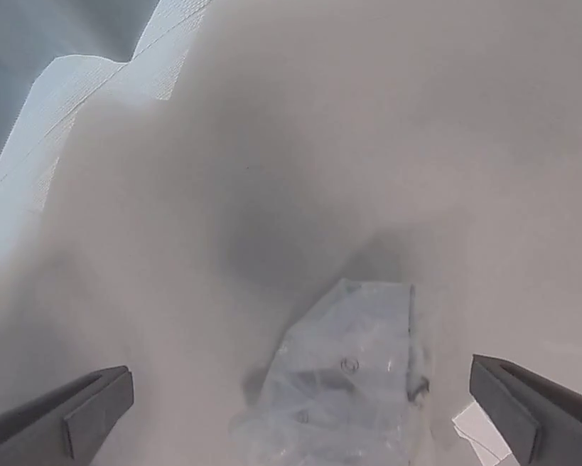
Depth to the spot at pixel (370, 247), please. 0.226 m
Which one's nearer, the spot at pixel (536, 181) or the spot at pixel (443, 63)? The spot at pixel (536, 181)
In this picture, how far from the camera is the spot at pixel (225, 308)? 0.244 m
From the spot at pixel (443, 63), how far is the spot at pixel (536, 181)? 0.108 m
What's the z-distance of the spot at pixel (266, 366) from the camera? 0.228 m
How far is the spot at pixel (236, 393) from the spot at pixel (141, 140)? 0.216 m
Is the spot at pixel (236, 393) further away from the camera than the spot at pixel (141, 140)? No
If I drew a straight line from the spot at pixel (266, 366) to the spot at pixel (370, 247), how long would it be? 0.099 m
